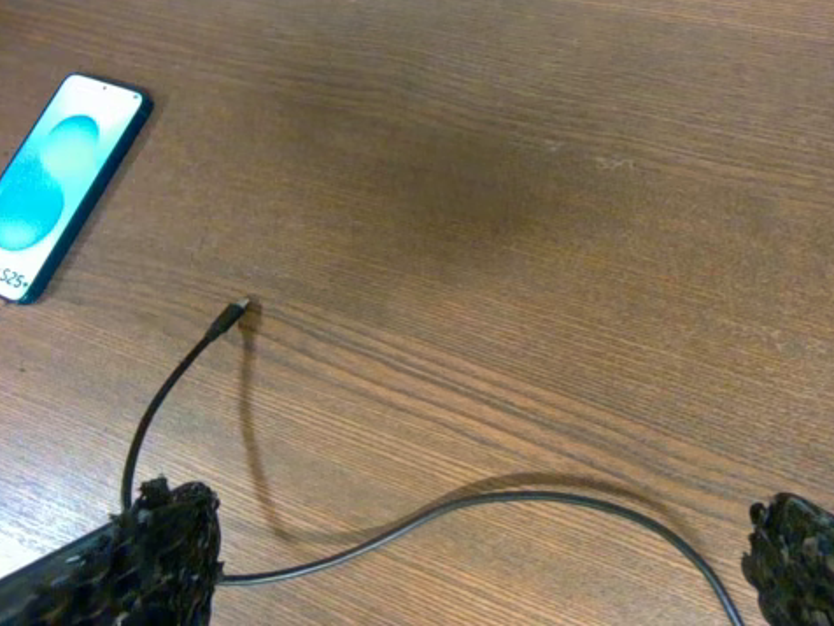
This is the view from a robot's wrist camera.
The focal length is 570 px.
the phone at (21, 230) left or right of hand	Left
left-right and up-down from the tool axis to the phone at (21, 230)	30.7cm to the left, 3.4cm down
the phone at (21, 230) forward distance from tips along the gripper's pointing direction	27.8cm
